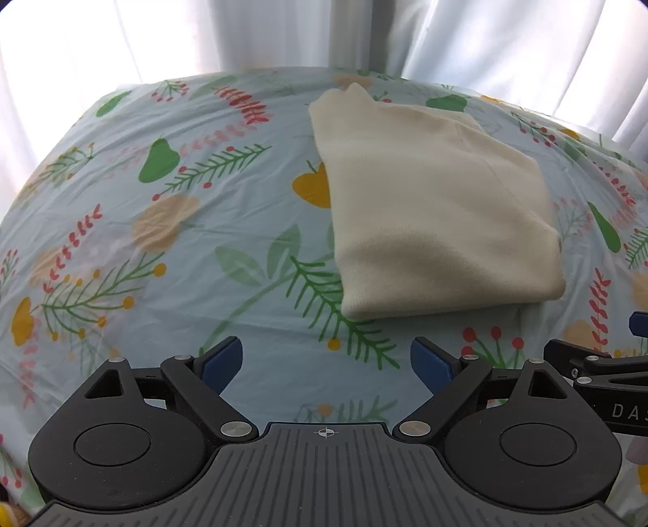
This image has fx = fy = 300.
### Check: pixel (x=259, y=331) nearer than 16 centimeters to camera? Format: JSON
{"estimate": false}

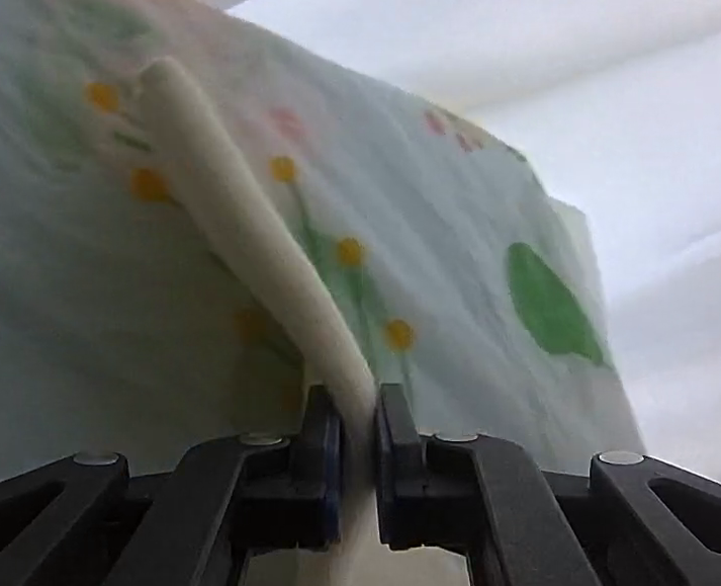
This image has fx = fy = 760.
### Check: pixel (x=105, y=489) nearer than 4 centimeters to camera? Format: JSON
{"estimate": false}

